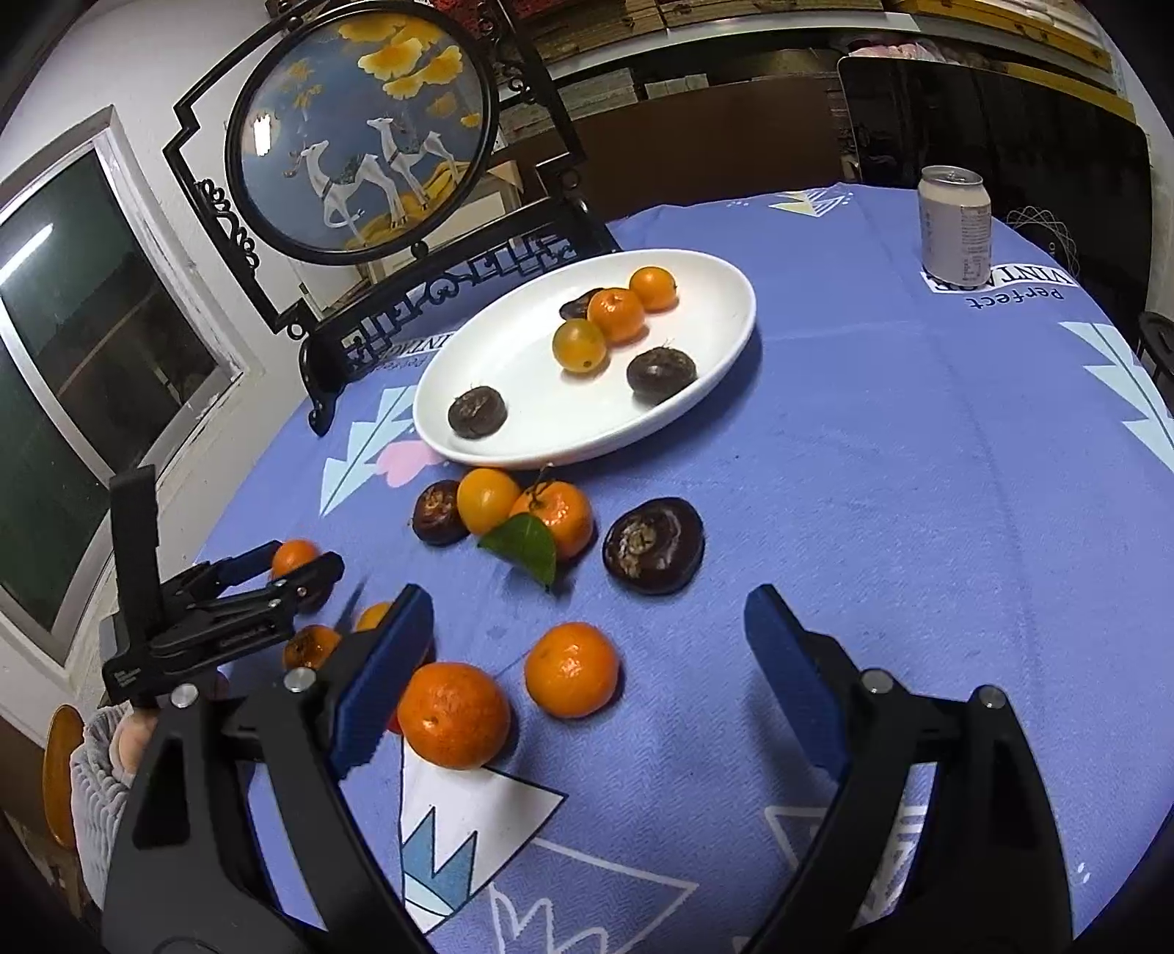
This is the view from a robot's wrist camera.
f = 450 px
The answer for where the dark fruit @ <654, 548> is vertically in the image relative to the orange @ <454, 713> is up.
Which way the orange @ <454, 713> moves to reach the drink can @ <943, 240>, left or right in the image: right.
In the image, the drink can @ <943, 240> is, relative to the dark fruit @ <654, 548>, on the right.
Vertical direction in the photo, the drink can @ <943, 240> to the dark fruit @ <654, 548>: down.
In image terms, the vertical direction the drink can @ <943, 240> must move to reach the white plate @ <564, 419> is down.
